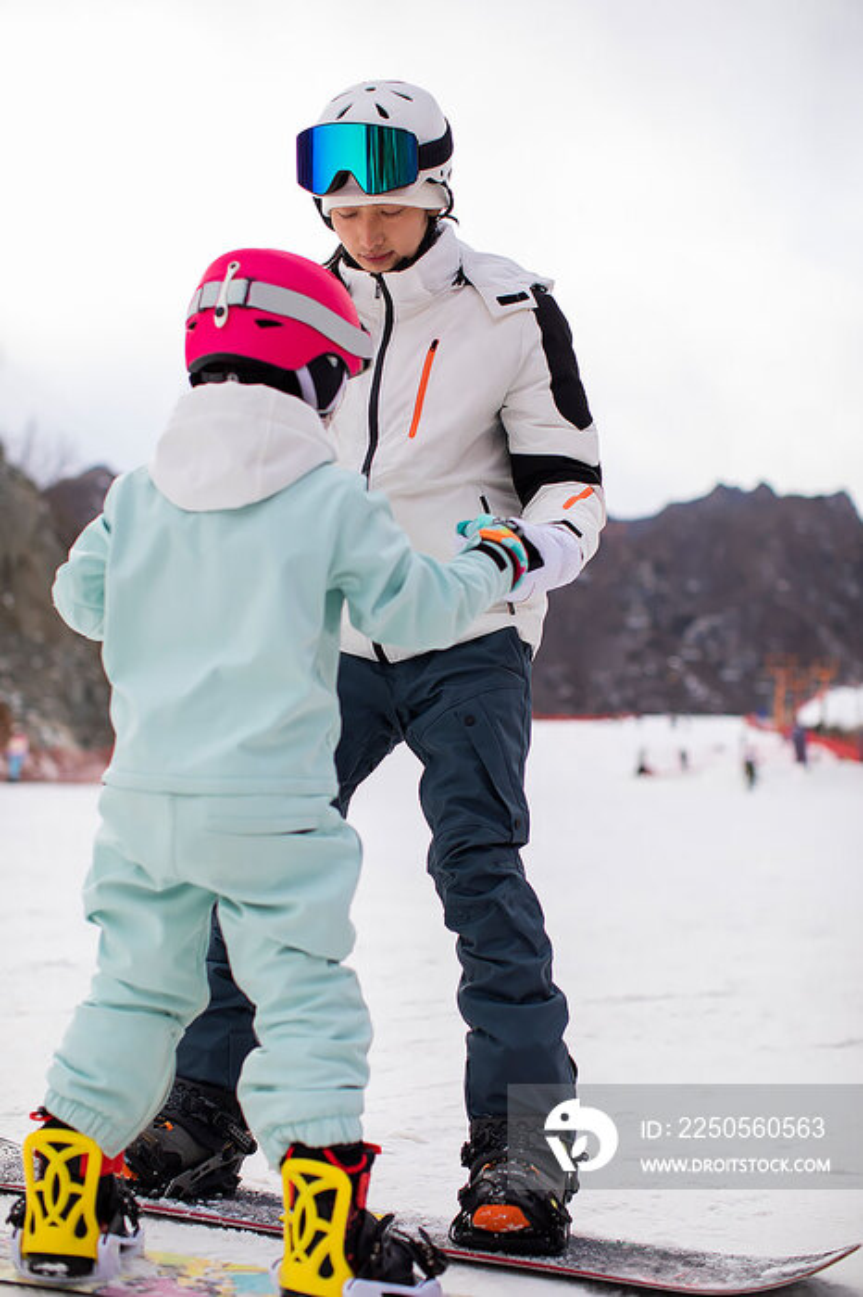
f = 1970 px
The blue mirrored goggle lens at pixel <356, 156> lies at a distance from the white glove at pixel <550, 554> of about 0.67 m.
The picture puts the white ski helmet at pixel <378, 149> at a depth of 2.86 m.
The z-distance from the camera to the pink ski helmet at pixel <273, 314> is 2.50 m.
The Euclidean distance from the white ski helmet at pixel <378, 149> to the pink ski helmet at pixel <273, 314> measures 0.48 m.
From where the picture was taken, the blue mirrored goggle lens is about 2.87 m away.
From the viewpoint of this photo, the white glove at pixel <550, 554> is 2.69 m away.
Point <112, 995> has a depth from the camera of 2.42 m.
